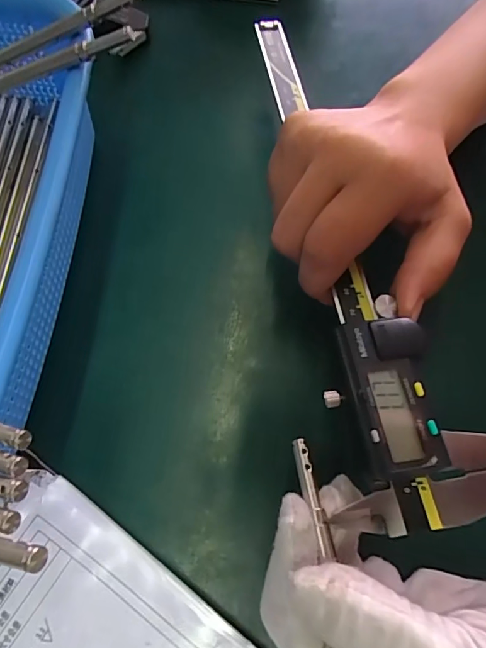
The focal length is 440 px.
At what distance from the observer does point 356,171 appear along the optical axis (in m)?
0.166

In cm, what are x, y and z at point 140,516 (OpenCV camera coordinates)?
(-4.9, 9.1, 20.8)

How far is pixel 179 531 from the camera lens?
0.679ft

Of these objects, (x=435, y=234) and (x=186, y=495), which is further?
(x=186, y=495)

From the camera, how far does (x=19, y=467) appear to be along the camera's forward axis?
0.131 m

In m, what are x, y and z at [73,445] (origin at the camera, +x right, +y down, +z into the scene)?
(-0.085, 0.060, 0.218)

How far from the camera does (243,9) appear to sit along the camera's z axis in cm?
32.0

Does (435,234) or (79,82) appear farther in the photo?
(79,82)

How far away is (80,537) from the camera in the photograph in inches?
7.83

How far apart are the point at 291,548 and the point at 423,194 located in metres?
0.143

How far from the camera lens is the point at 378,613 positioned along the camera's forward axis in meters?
0.131

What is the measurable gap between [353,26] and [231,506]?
0.339 metres

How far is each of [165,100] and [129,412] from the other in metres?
0.216

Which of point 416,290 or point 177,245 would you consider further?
point 177,245

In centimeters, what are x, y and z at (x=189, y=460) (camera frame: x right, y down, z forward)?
(-2.7, 6.7, 21.8)

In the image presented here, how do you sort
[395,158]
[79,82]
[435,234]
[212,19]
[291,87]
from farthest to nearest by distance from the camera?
[212,19], [291,87], [79,82], [435,234], [395,158]

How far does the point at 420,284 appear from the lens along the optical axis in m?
0.183

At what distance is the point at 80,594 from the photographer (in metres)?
0.193

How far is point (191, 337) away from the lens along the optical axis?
23.9cm

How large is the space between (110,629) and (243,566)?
0.202 ft

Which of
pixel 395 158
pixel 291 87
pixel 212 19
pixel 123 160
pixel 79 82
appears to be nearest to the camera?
pixel 395 158

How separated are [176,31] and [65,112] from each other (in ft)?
0.487

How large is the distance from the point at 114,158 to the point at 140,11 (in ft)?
0.398
